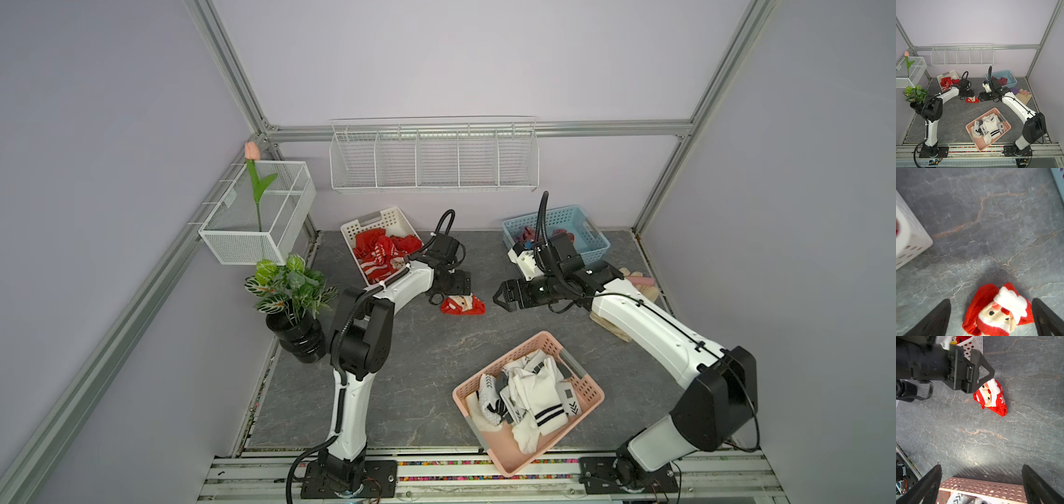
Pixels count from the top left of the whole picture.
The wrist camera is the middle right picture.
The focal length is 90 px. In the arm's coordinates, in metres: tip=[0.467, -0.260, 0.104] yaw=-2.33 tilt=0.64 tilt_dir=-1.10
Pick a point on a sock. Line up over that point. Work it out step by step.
Sock: pixel (998, 311)
Going straight down, the gripper lands at: (980, 288)
Error right in the picture ≈ 0.023 m
Error up in the picture ≈ -0.026 m
Picture right, in the arm's axes = (cos(yaw), sin(yaw)) = (cos(-2.33), sin(-2.33)) = (-0.688, -0.725)
Picture up, in the arm's axes = (-sin(yaw), cos(yaw)) = (0.725, -0.688)
Move = error right × picture right + error up × picture up = 0.023 × (-0.688, -0.725) + (-0.026) × (0.725, -0.688) = (-0.035, 0.001) m
New position = tip + move = (0.467, -0.260) + (-0.035, 0.001) = (0.432, -0.259) m
Distance to move = √((-0.035)² + 0.001²) = 0.035 m
Lined up before moving (within 0.02 m)? 0.035 ≥ 0.02, so no
